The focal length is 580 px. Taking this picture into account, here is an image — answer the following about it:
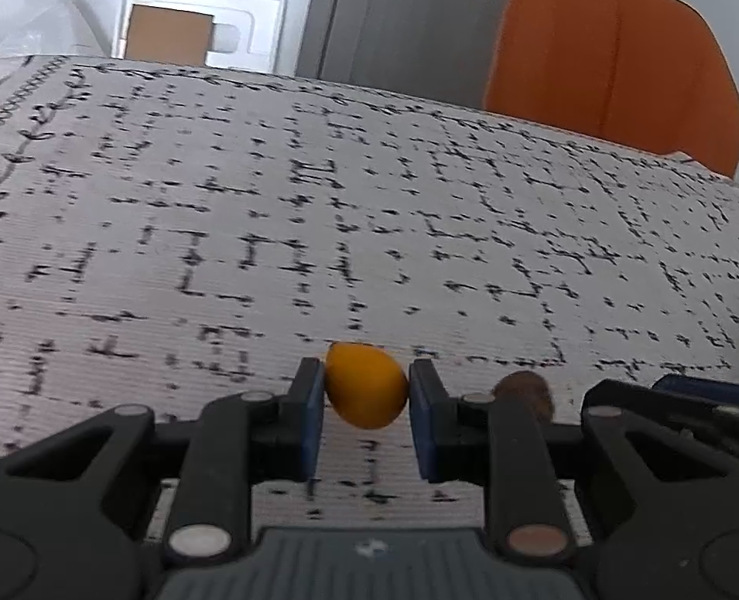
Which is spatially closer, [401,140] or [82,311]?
[82,311]

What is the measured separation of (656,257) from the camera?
1.054 feet

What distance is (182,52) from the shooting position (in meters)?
1.402

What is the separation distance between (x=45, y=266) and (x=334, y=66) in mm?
1496

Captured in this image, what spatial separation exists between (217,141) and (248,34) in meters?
1.322

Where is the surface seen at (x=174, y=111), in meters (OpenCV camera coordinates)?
(-0.120, -0.113, 0.325)

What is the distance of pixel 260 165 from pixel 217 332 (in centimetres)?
13.0

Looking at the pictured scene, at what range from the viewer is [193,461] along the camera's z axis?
0.259 ft

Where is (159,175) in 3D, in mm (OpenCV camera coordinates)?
(-105, -60, 268)

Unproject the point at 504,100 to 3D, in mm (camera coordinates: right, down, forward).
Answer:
(152, -222, 605)

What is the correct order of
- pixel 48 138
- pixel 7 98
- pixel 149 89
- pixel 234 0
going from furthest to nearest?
pixel 234 0
pixel 149 89
pixel 7 98
pixel 48 138

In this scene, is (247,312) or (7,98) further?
(7,98)

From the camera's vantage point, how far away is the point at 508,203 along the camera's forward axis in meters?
0.329

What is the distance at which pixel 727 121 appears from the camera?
2.330 feet

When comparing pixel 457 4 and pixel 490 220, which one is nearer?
pixel 490 220

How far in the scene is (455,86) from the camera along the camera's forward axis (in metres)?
1.626

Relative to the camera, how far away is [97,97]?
0.319 meters

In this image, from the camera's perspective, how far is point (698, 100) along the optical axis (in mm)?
720

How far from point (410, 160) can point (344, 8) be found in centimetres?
130.9

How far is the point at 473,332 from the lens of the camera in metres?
0.232

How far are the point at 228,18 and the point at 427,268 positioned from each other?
56.12 inches

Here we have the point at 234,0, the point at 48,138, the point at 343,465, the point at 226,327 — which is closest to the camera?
the point at 343,465

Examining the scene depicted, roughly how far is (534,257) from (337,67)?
142.3 centimetres
